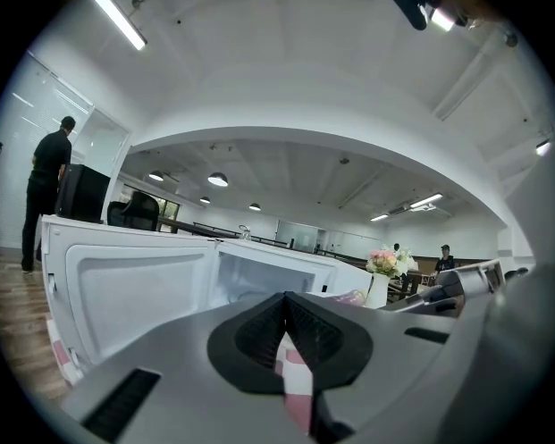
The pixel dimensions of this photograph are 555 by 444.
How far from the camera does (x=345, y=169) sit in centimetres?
297.5

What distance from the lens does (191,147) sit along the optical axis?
3053 millimetres

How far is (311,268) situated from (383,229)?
5661mm

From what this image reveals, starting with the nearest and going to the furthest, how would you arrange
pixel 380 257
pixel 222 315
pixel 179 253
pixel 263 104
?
pixel 222 315 → pixel 179 253 → pixel 380 257 → pixel 263 104

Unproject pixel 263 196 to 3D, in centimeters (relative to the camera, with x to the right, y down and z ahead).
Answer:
(-52.1, -91.3, 485.8)

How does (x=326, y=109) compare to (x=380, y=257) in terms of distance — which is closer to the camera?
(x=380, y=257)

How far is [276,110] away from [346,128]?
79.4 cm

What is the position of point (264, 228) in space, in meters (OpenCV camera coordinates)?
(-0.465, 0.218, 4.657)

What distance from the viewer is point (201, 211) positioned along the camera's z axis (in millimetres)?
4891

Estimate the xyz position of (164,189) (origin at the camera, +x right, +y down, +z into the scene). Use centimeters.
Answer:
(-417.3, -120.0, 412.9)

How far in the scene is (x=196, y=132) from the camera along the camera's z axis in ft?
4.818

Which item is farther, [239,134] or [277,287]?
[239,134]

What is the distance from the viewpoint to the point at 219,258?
0.374 metres

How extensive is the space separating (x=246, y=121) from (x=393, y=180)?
3568 mm

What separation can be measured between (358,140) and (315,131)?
0.442m

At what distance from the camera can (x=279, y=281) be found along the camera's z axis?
1.933ft

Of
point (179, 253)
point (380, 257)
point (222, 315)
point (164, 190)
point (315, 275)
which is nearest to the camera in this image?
point (222, 315)

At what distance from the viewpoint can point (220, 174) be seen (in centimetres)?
308.6

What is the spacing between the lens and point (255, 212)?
15.569 ft

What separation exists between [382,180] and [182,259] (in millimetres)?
4080

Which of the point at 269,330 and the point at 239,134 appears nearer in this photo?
the point at 269,330

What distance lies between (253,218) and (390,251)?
4.478 m

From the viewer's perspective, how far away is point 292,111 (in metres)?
1.255
